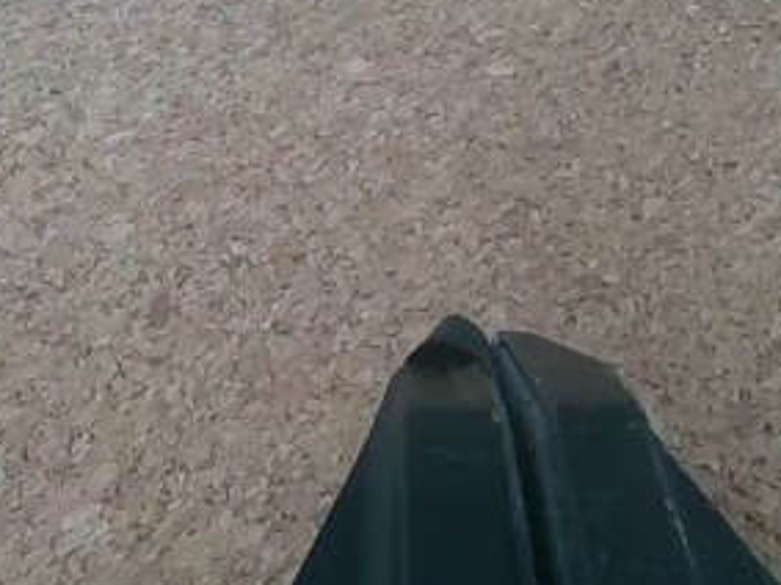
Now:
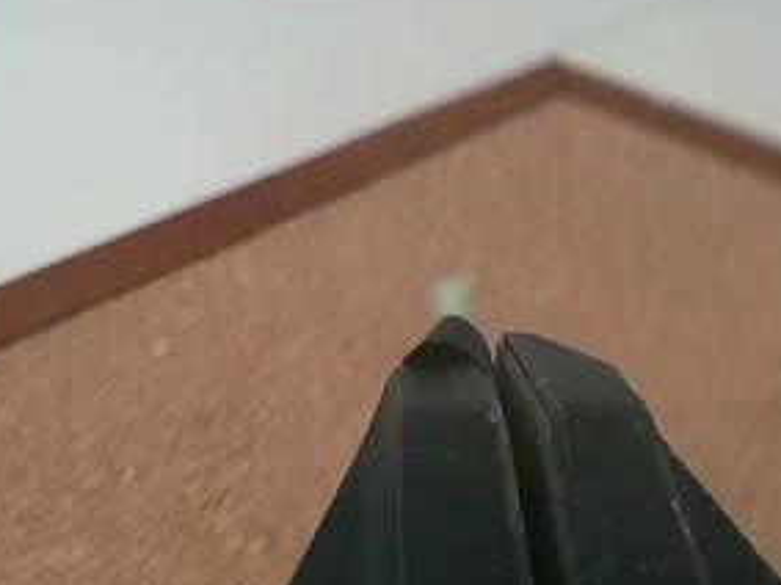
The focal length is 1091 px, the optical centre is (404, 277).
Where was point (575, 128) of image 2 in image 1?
out of view
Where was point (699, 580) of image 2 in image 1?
on the gripper
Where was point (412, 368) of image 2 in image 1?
on the gripper
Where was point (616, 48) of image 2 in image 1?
out of view
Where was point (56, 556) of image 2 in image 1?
out of view
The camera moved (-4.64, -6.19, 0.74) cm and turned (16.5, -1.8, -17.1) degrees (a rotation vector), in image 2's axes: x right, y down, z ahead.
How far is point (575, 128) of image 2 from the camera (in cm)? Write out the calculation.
In image 1: out of view, so can't triangulate
Estimated depth ≈ 32.1 cm
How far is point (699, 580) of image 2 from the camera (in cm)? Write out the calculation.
In image 1: it moves with the camera, so can't triangulate
Estimated depth ≈ 6.4 cm
